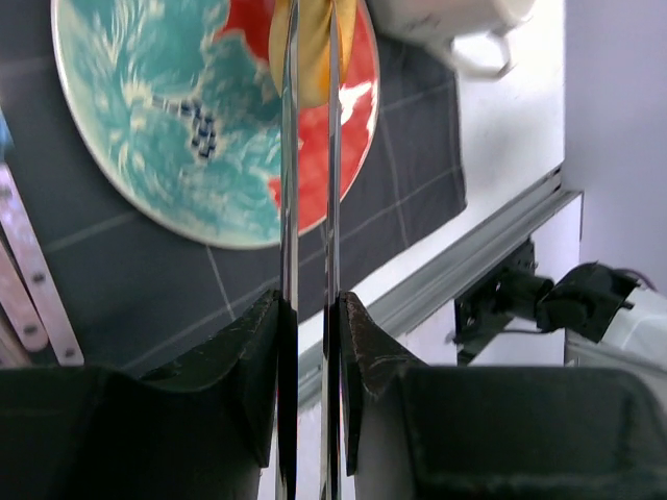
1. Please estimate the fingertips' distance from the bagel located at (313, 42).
5.3 inches, roughly.
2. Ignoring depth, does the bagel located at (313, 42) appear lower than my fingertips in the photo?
No.
